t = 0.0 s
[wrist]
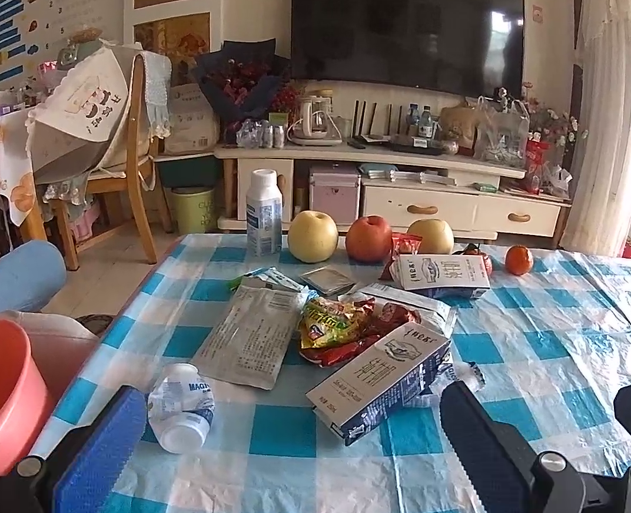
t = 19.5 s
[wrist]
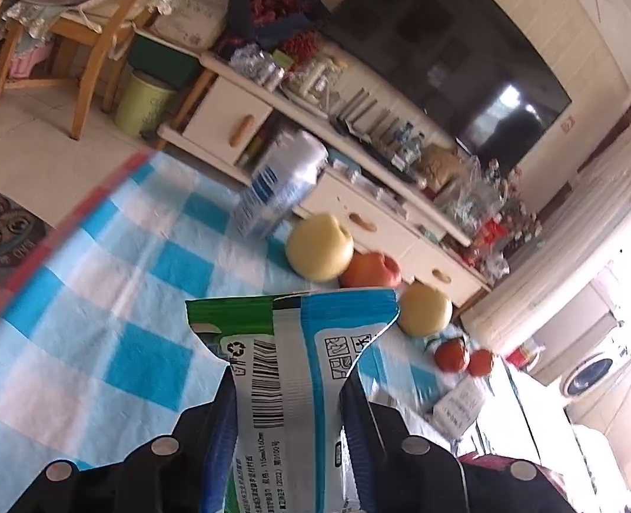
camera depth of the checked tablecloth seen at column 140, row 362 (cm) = 22
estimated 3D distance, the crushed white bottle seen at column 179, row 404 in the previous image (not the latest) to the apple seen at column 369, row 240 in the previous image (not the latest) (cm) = 37
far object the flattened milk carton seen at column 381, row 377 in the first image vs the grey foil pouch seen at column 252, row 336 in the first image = grey foil pouch
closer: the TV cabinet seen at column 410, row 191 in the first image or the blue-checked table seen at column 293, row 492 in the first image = blue-checked table
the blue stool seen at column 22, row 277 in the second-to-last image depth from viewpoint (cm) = 54
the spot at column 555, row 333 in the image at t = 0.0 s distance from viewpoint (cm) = 42
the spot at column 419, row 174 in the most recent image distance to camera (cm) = 165
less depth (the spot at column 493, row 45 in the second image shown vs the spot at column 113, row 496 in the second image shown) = spot at column 113, row 496 in the second image shown
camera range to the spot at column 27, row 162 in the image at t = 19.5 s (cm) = 85
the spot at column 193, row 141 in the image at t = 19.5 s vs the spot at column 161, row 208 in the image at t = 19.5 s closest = spot at column 161, row 208 in the image at t = 19.5 s
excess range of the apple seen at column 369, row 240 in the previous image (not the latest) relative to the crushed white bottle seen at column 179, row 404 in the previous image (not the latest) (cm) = 27
